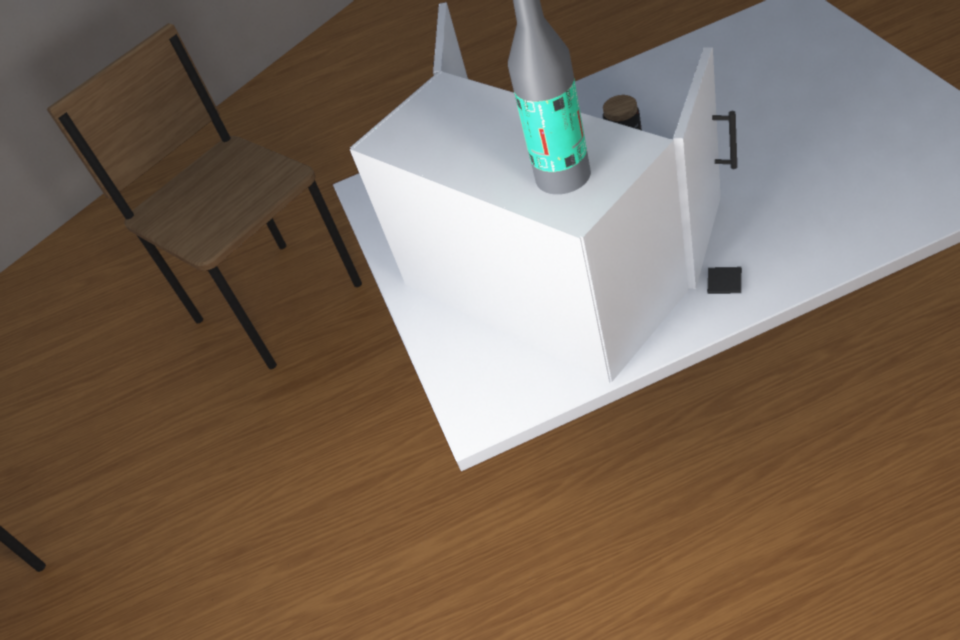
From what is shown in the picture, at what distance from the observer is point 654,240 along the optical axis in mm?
1339

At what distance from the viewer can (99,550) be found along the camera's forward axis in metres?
2.526

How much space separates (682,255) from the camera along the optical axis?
4.680 feet

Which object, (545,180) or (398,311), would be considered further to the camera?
(398,311)

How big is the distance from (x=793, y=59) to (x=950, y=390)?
3.165ft

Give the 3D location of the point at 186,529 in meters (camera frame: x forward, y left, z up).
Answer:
(2.507, 0.782, -0.558)

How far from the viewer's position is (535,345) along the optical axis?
4.846 ft

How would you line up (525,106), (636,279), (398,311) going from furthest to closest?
1. (398,311)
2. (636,279)
3. (525,106)

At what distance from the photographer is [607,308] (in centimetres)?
130.7

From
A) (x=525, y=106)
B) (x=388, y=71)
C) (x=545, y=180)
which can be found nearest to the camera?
(x=525, y=106)

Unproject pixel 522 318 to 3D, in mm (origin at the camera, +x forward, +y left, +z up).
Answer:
(1442, -65, 2)

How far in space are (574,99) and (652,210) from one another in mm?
218

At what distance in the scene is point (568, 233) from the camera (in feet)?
3.931

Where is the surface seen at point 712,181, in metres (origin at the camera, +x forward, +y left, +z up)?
(1.517, -0.375, 0.223)

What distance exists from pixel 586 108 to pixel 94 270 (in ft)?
7.198

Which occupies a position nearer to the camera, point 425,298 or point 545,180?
point 545,180

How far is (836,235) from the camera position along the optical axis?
1496mm

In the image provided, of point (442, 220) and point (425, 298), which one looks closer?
point (442, 220)

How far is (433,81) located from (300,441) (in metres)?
1.395

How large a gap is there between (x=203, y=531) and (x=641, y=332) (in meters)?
1.547

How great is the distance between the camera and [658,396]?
2448 mm

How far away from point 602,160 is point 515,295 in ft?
0.813

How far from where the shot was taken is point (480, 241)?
136.1cm
